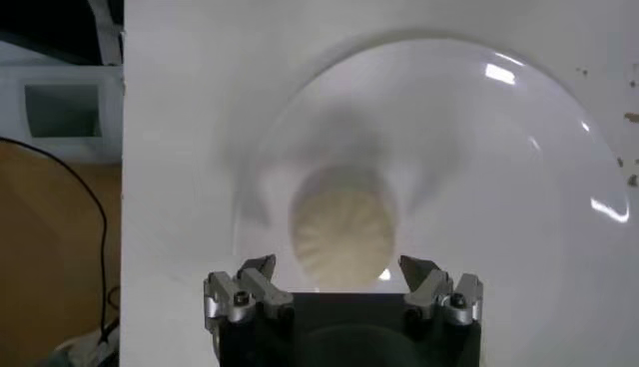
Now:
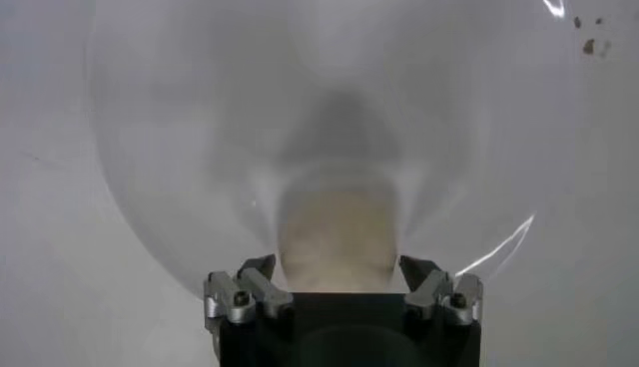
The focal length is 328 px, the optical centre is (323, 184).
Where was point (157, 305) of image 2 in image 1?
out of view
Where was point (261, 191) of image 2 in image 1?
hidden
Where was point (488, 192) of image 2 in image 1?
[559, 308]
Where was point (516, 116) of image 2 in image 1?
[579, 241]
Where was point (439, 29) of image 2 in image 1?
[507, 171]
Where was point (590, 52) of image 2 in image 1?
[636, 184]
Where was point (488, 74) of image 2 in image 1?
[551, 206]
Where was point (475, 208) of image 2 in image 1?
[549, 322]
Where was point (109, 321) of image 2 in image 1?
out of view
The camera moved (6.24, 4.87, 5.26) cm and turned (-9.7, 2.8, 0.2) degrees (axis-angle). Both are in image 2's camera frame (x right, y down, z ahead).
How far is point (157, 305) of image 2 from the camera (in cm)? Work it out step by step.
Match in image 1: out of view, so can't triangulate
Depth ≈ 25.1 cm
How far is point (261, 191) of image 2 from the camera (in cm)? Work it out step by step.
Match in image 1: hidden, so can't triangulate
Depth ≈ 23.8 cm
